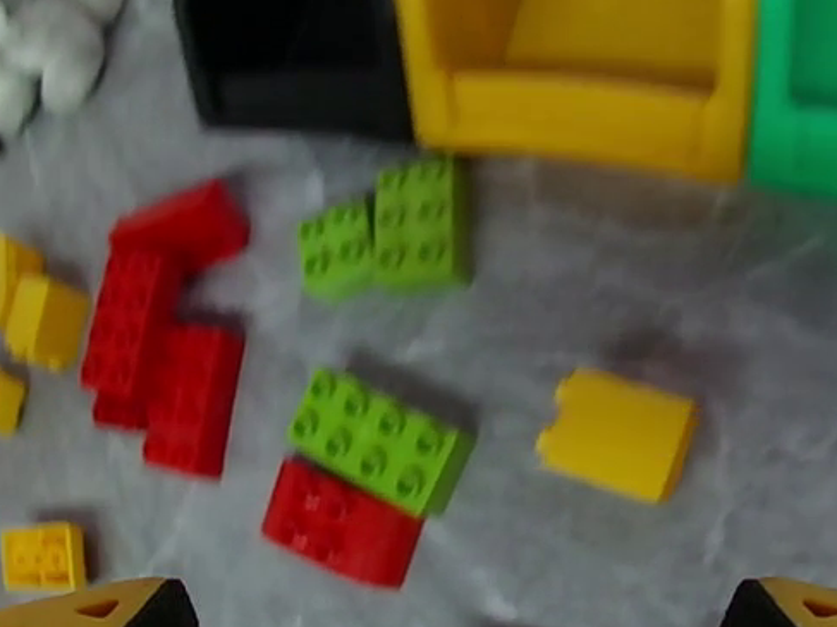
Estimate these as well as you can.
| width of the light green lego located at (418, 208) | 3.4 cm. |
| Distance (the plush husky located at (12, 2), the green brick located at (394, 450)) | 35.9 cm. |
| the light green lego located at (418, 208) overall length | 5.0 cm. |
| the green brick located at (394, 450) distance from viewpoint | 24.6 cm. |
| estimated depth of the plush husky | 36.3 cm. |
